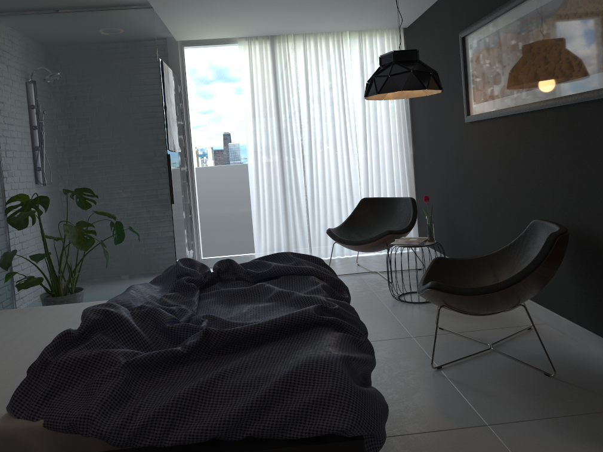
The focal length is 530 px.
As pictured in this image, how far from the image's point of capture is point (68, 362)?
1.70 m

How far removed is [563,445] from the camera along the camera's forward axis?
2.07m

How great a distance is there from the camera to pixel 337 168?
5775mm

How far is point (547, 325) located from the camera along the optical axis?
11.0 ft

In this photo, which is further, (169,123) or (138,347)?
(169,123)

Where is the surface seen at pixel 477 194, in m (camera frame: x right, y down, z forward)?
(1.41, -0.26, 4.22)

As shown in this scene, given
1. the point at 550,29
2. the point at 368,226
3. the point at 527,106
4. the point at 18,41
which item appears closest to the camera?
the point at 550,29

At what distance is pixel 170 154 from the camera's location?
4722mm

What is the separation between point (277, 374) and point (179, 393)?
298mm

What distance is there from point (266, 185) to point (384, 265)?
5.08ft

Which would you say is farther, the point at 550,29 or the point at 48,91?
the point at 48,91

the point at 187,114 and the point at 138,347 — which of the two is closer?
the point at 138,347

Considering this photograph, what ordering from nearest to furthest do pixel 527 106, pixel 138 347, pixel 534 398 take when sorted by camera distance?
pixel 138 347 → pixel 534 398 → pixel 527 106

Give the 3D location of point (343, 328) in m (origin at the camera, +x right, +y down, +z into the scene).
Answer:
(0.16, 0.38, 2.02)

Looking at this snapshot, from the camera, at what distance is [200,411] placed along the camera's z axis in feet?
5.33

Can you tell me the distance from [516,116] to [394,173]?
250cm

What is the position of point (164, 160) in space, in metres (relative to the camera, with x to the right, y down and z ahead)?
(-1.19, -0.57, 4.55)

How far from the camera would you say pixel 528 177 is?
3375mm

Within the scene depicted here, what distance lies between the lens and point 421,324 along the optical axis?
3.55 meters

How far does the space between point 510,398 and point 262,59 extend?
4.25m

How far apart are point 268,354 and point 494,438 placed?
102 cm

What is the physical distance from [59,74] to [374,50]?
3228 mm

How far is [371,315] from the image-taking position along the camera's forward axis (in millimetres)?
3803
